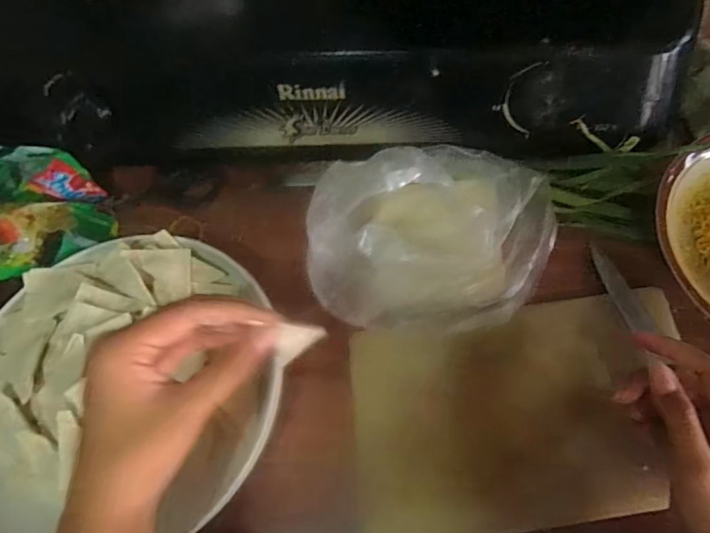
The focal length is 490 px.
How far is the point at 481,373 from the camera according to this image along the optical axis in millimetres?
350

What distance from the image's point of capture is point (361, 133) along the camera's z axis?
391mm

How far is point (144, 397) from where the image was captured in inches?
9.57

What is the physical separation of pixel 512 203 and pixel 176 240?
25.7 cm

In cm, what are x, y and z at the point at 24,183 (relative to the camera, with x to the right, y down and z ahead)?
(-25.2, -6.7, 42.7)

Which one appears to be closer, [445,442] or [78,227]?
[445,442]

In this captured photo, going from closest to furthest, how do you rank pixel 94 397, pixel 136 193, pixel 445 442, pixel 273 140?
pixel 94 397 < pixel 445 442 < pixel 273 140 < pixel 136 193

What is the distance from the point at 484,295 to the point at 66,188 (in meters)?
0.344

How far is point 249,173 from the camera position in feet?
1.478

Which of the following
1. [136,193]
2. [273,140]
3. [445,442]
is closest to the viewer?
[445,442]

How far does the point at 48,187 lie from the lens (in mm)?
427

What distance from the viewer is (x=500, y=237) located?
0.358 meters

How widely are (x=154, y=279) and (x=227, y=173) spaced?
4.82 inches

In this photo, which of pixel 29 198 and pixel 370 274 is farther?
pixel 29 198

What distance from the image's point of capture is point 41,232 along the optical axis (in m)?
0.400

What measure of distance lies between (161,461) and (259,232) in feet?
0.691

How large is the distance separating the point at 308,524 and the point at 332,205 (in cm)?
21.7

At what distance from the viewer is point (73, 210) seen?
424 mm

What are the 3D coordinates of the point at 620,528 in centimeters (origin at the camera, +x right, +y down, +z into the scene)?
(20.7, 20.3, 36.4)

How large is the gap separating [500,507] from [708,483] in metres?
0.138

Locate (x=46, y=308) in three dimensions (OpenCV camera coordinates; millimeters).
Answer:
(-216, 29, 395)

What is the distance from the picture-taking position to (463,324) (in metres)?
0.356

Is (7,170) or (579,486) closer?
(579,486)
